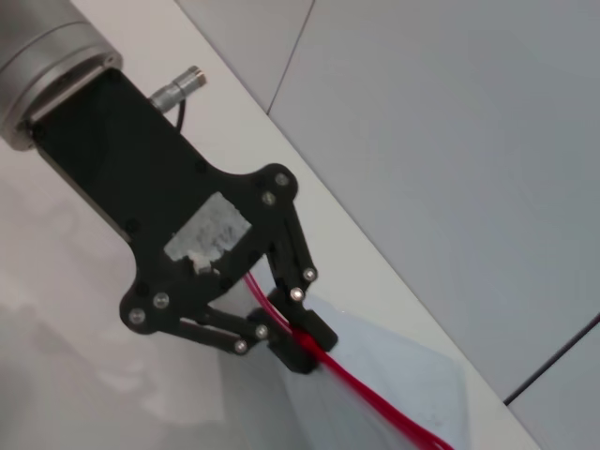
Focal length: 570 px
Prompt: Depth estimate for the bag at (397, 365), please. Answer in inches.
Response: about 17.1 in

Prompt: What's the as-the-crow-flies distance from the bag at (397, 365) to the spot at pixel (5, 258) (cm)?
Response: about 28.5 cm

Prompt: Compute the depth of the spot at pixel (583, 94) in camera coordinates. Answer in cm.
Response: about 37.9 cm

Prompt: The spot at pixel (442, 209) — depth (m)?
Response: about 0.479 m

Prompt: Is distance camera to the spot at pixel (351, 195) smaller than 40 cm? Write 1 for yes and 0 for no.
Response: 0

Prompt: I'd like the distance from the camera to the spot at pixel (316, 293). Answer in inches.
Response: about 18.1 in

